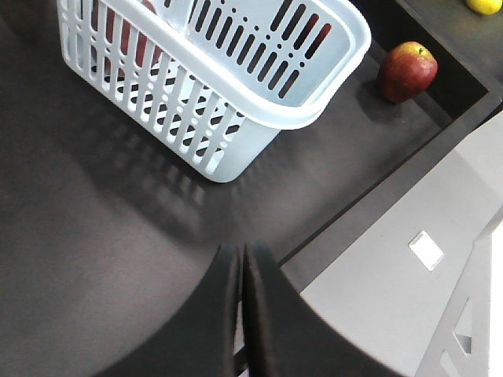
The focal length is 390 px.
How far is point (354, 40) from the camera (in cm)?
37.0
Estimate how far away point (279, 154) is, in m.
0.45
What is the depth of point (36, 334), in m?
0.27
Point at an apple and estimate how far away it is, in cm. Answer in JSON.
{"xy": [409, 67], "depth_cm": 52.9}
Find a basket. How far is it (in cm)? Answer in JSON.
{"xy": [215, 75], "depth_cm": 26.4}
